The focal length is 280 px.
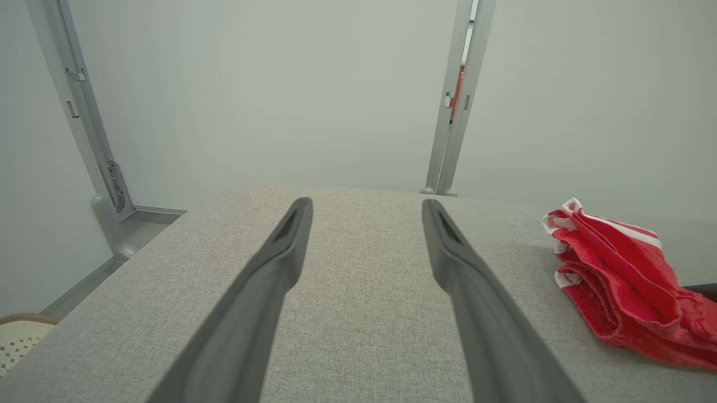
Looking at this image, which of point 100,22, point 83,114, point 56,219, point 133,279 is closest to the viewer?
point 133,279

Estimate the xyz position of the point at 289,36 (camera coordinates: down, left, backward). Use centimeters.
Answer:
(-37.7, 16.4, -65.5)

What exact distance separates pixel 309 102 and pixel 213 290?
1.851ft

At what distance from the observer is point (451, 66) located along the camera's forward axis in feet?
2.129

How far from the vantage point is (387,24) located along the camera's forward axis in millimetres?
625

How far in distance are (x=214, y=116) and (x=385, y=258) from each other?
2.257 ft

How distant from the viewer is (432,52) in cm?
64.1

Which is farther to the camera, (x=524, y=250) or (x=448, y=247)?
(x=524, y=250)

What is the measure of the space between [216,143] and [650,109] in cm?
114.4

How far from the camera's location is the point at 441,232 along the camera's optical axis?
89 mm

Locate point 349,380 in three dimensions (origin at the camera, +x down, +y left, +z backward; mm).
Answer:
(140, 6, -199)

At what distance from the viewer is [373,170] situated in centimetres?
78.6

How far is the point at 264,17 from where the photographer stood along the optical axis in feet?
2.106

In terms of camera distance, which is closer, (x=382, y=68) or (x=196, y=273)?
(x=196, y=273)

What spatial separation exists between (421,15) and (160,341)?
72.2 centimetres

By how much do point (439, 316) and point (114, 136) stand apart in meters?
1.041

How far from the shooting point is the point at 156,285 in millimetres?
274

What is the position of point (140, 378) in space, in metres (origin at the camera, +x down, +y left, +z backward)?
(0.139, 0.162, -0.193)

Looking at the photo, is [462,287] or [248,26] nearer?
[462,287]

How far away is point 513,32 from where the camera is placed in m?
0.603

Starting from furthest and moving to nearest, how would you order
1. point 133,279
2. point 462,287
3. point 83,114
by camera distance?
point 83,114 > point 133,279 > point 462,287

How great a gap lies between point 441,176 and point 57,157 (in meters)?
0.887

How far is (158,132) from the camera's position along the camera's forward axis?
0.797m
